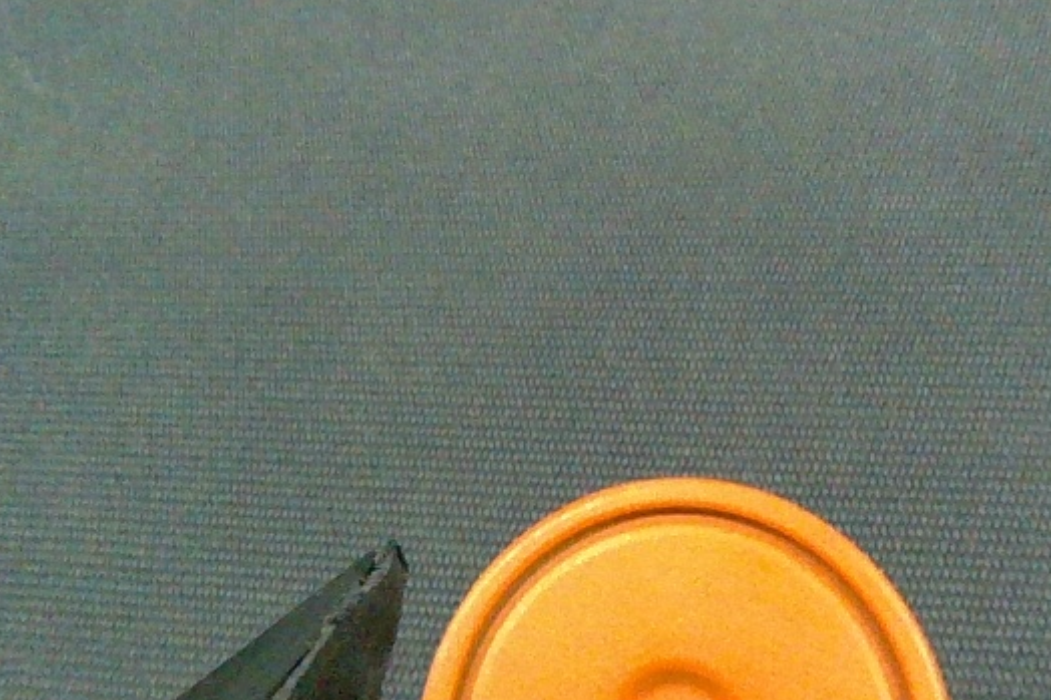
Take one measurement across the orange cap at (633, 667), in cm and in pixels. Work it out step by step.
True size ≈ 4.8 cm
Endpoints: (432, 667), (937, 667)
Apparent size = 937 − 432 = 505 px
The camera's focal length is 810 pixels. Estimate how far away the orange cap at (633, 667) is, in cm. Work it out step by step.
Depth = focal length × true size / apparent size = 810 × 4.8 / 505 = 7.7 cm
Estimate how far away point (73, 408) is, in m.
0.184
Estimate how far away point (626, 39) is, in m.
0.223
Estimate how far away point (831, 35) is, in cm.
21.7
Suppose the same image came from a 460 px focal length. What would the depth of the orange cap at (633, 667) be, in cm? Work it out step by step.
Depth = focal length × true size / apparent size = 460 × 4.8 / 505 = 4.4 cm
